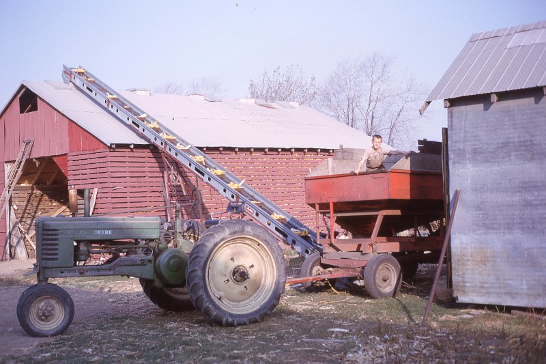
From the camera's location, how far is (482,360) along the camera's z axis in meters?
6.31

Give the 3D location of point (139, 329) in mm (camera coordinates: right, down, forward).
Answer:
(-1843, 2036, 8789)

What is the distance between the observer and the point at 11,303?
12492mm

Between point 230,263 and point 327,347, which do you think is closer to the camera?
point 327,347

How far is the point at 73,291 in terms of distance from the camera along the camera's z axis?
14.3 meters

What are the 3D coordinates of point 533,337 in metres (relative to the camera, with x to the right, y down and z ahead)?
(2.95, 1.77, 7.22)

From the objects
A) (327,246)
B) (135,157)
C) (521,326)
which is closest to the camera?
(521,326)

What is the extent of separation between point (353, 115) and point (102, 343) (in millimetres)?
40223

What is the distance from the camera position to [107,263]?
9.30 m

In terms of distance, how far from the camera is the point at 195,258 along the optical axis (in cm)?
852

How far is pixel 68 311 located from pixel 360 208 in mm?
5672

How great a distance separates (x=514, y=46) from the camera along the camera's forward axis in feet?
32.7

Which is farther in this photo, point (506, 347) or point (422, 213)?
point (422, 213)

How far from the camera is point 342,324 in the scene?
8773 mm

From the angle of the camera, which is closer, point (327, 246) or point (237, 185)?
point (327, 246)

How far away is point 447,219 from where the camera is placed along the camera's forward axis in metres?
9.77

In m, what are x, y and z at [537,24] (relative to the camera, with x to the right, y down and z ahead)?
(4.19, -2.50, 10.08)

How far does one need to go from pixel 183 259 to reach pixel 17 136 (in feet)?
55.6

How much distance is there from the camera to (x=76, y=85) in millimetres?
24156

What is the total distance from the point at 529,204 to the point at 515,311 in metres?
1.50

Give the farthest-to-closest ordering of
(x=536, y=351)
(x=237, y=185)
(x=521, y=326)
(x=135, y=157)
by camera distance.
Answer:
(x=135, y=157) → (x=237, y=185) → (x=521, y=326) → (x=536, y=351)

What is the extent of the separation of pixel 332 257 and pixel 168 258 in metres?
3.73

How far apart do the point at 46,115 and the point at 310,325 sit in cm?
1650
